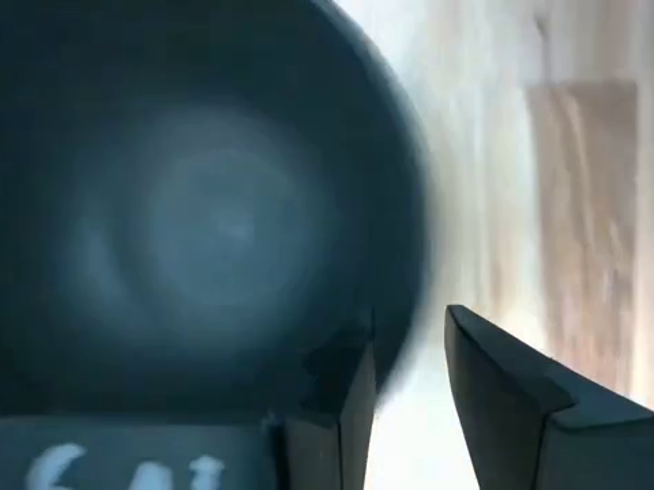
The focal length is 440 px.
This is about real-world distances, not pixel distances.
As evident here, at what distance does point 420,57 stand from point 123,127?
0.12 metres

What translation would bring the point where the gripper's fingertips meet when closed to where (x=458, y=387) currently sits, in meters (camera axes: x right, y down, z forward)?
(0.008, 0.010, -0.017)

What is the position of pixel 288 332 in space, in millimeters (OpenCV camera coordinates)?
(-15, 35, 177)

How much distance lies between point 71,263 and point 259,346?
2.97 inches

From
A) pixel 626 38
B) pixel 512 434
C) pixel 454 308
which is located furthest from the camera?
pixel 626 38

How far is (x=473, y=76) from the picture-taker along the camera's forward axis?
0.17m

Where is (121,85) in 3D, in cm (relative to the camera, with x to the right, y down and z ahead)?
(-7.0, -5.5, 15.9)

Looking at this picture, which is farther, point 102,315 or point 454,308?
point 102,315

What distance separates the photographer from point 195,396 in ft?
0.54

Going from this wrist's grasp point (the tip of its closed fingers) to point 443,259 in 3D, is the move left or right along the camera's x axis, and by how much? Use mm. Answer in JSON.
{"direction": "right", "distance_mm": 26}

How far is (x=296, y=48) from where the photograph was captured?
5.21 inches

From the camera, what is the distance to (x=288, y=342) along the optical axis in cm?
17.6

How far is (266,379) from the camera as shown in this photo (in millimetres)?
169

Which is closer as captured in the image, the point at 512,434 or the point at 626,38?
the point at 512,434

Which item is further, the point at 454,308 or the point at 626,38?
the point at 626,38

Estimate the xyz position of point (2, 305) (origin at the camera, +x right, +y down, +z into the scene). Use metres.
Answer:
(-0.105, 0.020, 0.152)

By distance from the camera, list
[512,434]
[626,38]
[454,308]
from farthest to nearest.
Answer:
1. [626,38]
2. [454,308]
3. [512,434]

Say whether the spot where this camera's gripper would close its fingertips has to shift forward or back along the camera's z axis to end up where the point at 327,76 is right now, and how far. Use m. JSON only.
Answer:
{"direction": "forward", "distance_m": 0.027}

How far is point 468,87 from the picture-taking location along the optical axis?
16.7cm

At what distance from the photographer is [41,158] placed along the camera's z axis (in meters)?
0.16

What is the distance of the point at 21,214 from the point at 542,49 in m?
0.20

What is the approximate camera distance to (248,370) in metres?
0.17

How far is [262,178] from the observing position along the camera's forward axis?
0.580 feet

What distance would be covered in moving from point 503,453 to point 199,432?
0.178 ft

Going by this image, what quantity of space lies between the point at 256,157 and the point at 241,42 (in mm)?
45

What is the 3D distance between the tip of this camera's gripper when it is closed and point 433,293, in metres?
0.07

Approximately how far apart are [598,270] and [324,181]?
0.358ft
